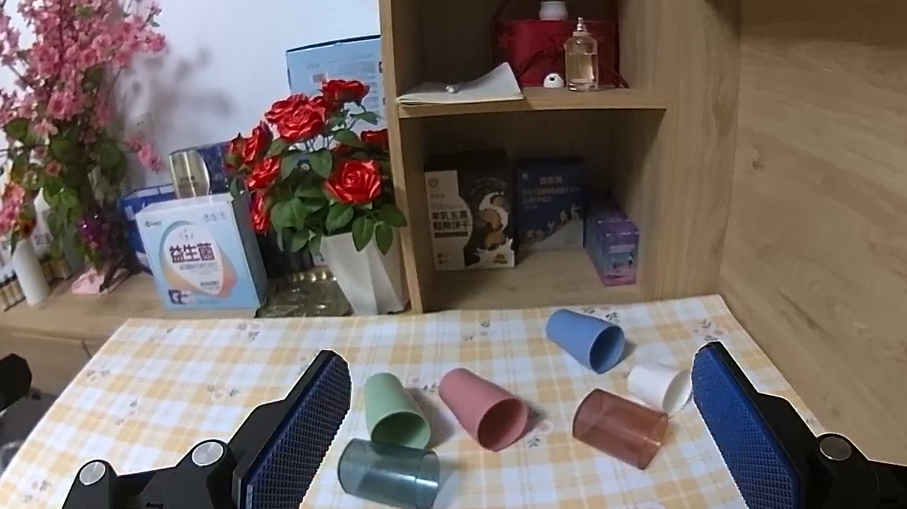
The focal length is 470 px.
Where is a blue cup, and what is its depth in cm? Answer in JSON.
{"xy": [589, 339], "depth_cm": 60.9}
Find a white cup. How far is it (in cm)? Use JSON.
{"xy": [664, 387], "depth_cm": 51.8}
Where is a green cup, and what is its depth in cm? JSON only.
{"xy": [397, 421], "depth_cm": 51.7}
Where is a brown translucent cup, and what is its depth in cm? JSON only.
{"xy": [614, 424], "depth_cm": 46.9}
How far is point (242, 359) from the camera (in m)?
0.652
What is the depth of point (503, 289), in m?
0.913
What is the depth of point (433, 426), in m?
0.544
